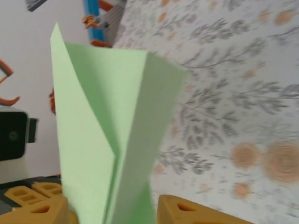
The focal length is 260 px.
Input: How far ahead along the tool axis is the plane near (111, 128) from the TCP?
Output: Approx. 5.0 centimeters
